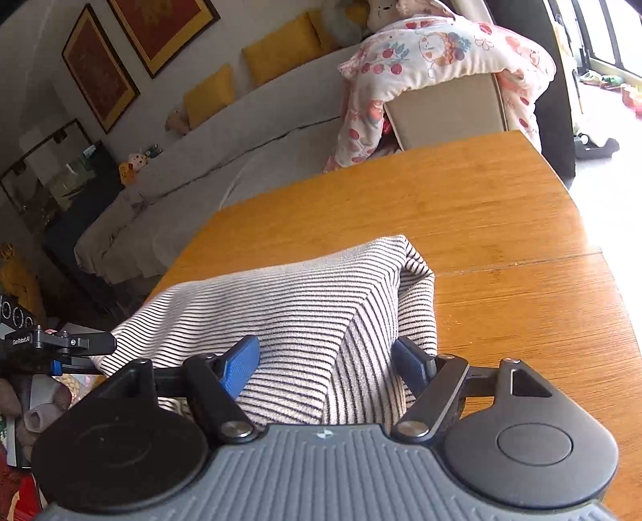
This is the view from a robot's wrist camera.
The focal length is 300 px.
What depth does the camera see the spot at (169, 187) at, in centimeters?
177.0 cm
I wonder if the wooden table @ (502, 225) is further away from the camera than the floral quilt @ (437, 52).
no
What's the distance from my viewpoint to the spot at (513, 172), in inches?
10.4 in
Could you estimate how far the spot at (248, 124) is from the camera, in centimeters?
130.9 cm
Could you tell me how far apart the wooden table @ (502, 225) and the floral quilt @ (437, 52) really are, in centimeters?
37.7 cm
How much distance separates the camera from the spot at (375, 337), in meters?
0.130 m
